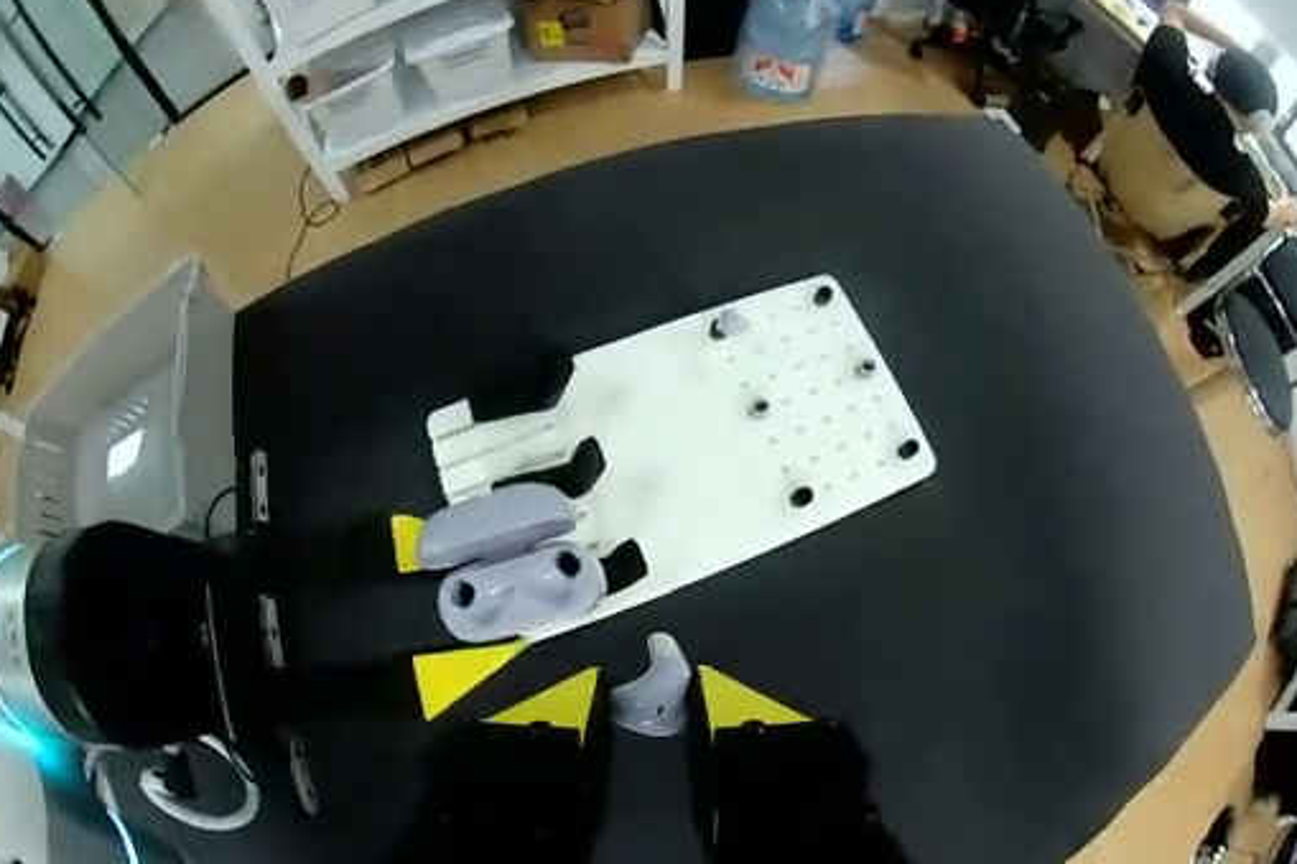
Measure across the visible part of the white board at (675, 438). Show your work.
Physical span ≈ 15.4 cm
Opposite edges: (636, 338), (725, 566)
Span in pixels = √((725 − 636)² + (566 − 338)²) = 245 px
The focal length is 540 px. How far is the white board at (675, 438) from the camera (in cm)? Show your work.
Depth = focal length × physical span / span in pixels = 540 × 15.4 / 245 = 33.9 cm
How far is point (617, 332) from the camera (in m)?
0.349
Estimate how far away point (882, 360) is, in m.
0.340
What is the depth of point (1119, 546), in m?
0.310
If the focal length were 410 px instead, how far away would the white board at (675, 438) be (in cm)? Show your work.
Depth = focal length × physical span / span in pixels = 410 × 15.4 / 245 = 25.8 cm
